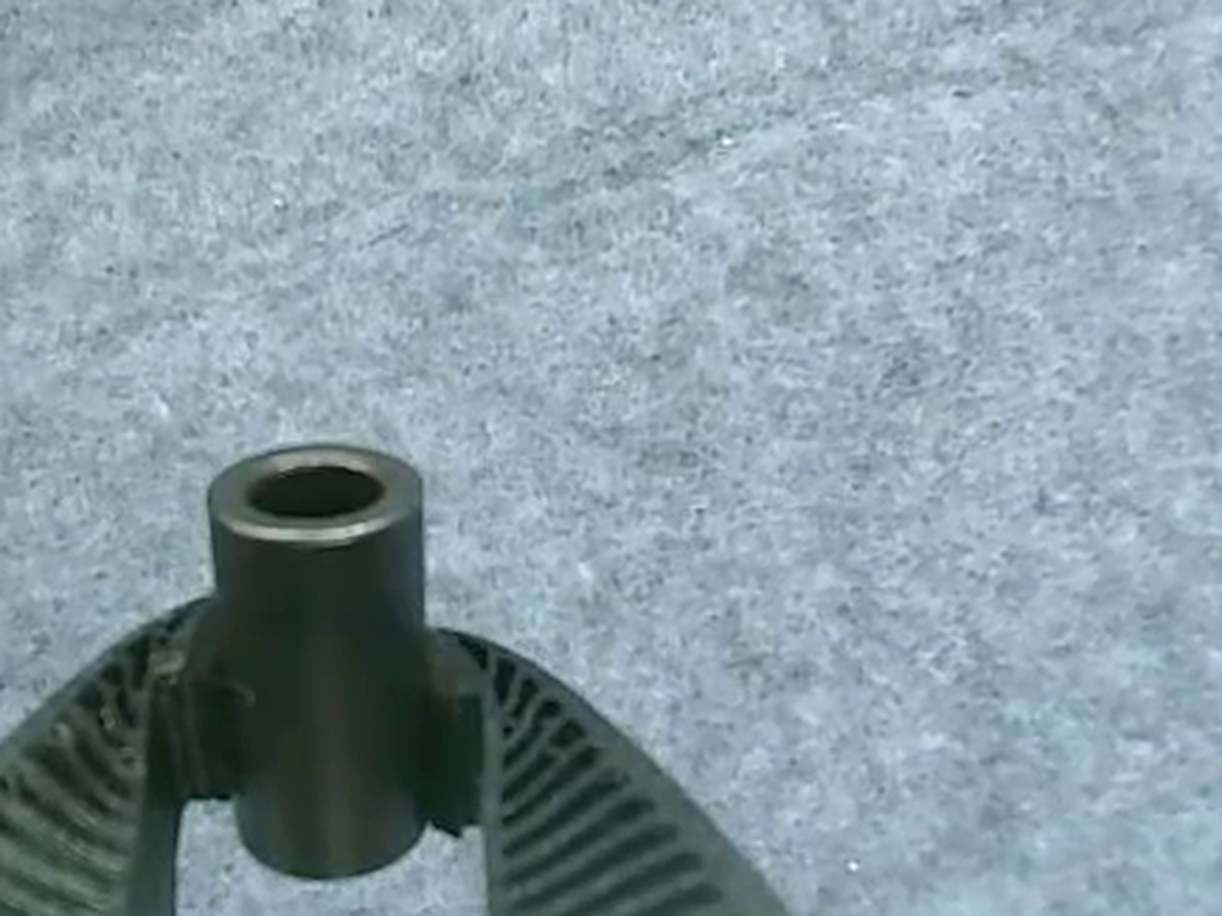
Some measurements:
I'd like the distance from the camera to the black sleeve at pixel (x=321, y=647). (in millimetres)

106

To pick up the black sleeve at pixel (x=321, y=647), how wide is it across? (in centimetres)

2.1

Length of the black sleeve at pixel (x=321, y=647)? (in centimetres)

3.8

